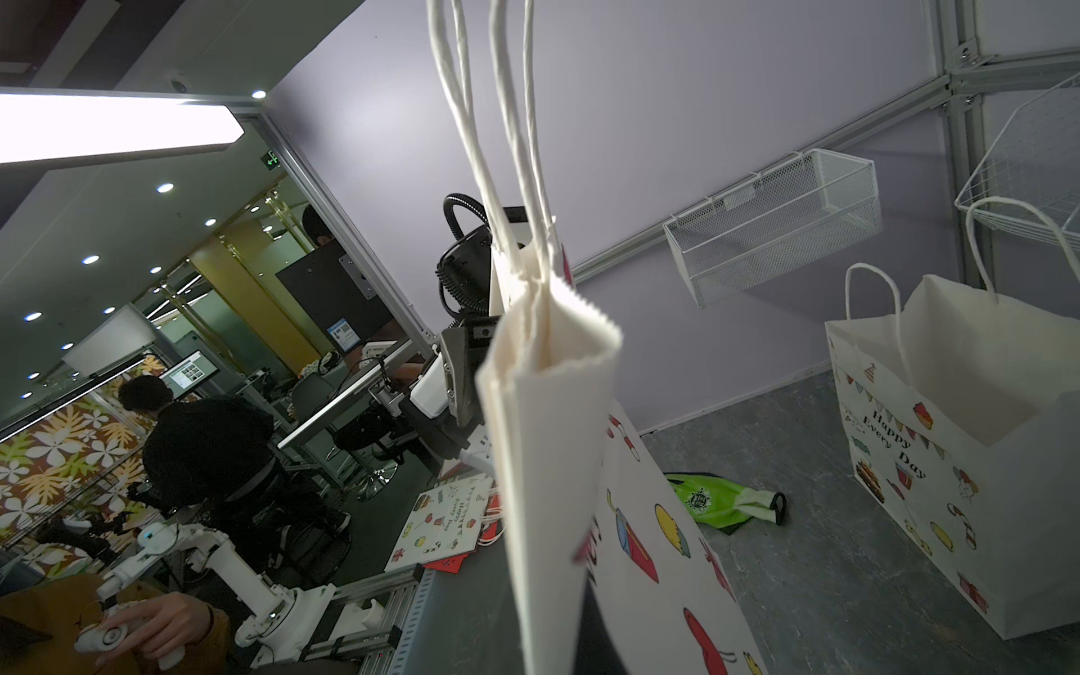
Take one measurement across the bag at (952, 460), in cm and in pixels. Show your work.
True size: about 31.7 cm
Edge pixels: (952, 282), (952, 584)
Size in the image = 584 - 282 = 302 px
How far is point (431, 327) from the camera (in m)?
0.876
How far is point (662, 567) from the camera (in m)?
0.083
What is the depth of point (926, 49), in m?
0.559
